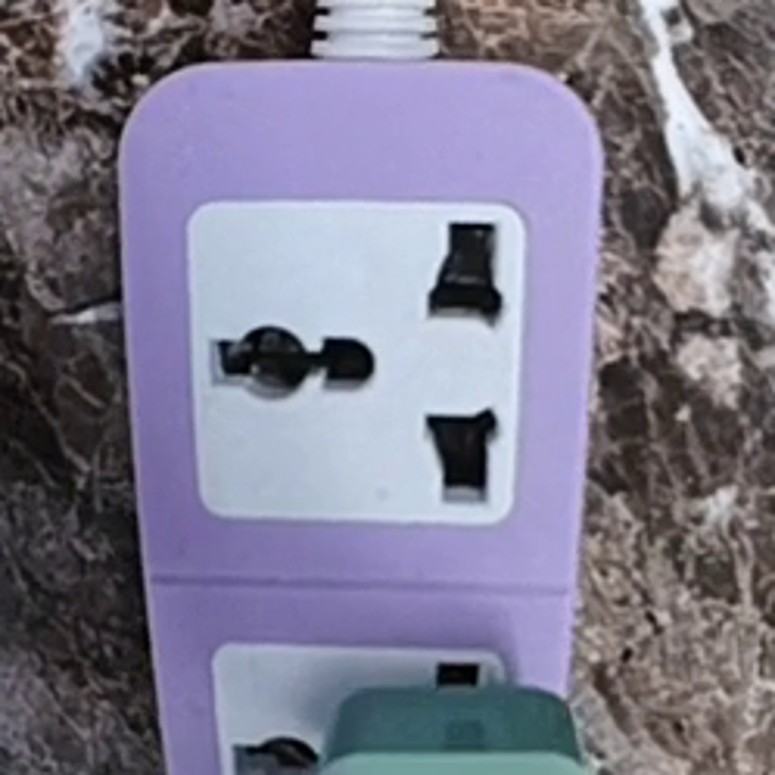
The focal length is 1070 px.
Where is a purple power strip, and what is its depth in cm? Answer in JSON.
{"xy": [322, 135], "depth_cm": 9.9}
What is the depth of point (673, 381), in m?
0.139
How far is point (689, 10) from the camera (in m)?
0.121
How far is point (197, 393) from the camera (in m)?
0.109
